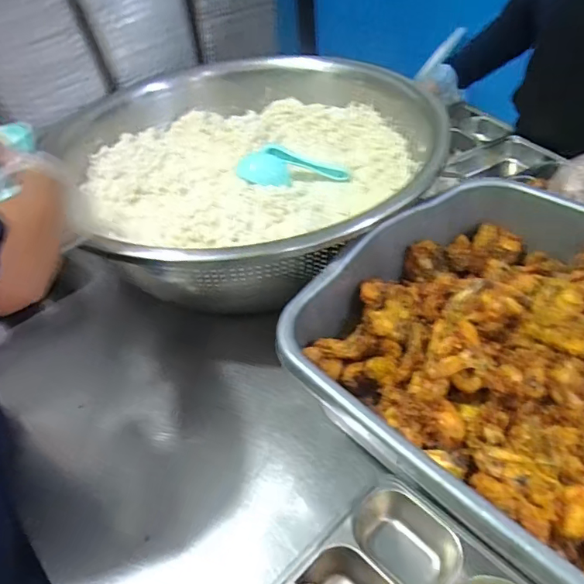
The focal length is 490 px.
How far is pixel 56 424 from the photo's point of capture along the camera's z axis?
0.939 m

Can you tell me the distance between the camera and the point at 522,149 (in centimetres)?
98.8

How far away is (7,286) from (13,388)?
0.519 meters

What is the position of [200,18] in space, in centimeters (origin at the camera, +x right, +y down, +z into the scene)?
(-21.4, -63.7, 114.8)

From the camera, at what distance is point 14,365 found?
2.682 feet

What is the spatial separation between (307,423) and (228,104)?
0.757 m

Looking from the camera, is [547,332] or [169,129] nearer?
[547,332]

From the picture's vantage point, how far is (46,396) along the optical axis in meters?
0.902

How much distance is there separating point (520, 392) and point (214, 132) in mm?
823

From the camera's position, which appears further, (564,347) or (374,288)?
(374,288)

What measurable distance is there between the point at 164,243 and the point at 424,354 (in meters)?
0.468

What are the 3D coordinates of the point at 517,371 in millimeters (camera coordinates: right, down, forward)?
(228, 80, 499)

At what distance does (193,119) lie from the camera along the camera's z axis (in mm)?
1074

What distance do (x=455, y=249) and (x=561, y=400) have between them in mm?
311

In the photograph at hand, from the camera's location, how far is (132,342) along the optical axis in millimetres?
1026

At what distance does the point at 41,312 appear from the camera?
0.831 metres

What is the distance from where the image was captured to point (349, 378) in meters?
0.555

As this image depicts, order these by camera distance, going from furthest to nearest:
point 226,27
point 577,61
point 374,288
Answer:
point 226,27 → point 577,61 → point 374,288

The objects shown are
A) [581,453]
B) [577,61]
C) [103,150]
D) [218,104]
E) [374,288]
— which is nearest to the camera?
[581,453]

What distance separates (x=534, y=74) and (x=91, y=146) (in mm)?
863

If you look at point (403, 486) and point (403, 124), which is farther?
point (403, 124)

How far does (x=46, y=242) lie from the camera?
0.440 metres

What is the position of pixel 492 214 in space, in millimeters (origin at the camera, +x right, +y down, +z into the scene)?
(289, -111, 706)
